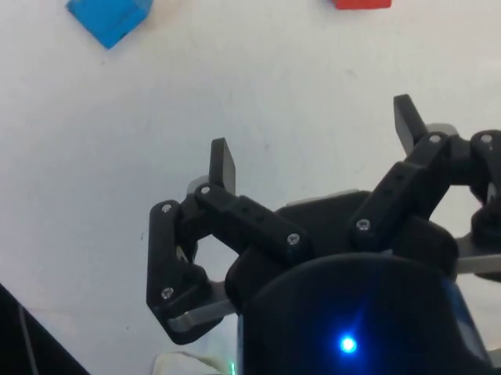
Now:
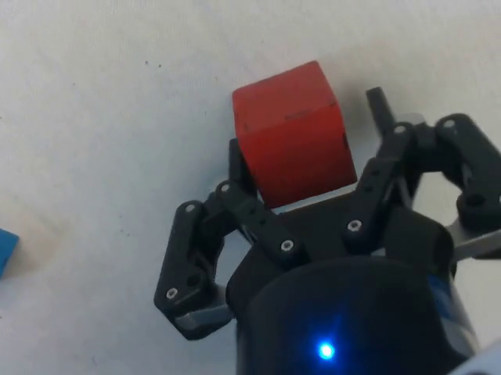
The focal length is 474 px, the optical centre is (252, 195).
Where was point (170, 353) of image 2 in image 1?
[202, 138]
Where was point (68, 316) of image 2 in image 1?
[151, 79]
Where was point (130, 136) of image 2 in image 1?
out of view
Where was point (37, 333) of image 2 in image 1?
[122, 87]
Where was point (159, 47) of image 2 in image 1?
out of view
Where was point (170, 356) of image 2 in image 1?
[201, 141]
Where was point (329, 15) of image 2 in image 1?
out of view
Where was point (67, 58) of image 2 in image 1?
out of view
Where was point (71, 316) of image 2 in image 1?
[153, 80]
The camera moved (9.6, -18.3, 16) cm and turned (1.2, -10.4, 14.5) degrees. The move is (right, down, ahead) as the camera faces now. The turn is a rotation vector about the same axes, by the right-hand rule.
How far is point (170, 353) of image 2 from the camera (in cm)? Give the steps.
Same point in image 1: (202, 138)
Lens distortion: small
Corrected for the turn = (202, 138) rotated by (-1.2, 10.4, -14.5) degrees = (276, 152)
Disparity in y = 152 - 353 = -201 px
Pixels from centre = 152 - 195 = -43 px
Depth = (focal length * move down - pixels from centre * move ahead) / disparity = (474 * (-18.3) - (-43) * 16) / (-201) = (-8674.2 - (-688)) / (-201) = -7986.2 / (-201) = 39.7 cm
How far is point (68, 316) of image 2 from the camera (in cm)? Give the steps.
Same point in image 1: (151, 79)
Lens distortion: small
Corrected for the turn = (151, 79) rotated by (-1.2, 10.4, -14.5) degrees = (214, 110)
Disparity in y = 110 - 316 = -206 px
Pixels from centre = 110 - 195 = -85 px
Depth = (focal length * move down - pixels from centre * move ahead) / disparity = (474 * (-18.3) - (-85) * 16) / (-206) = (-8674.2 - (-1360)) / (-206) = -7314.2 / (-206) = 35.5 cm
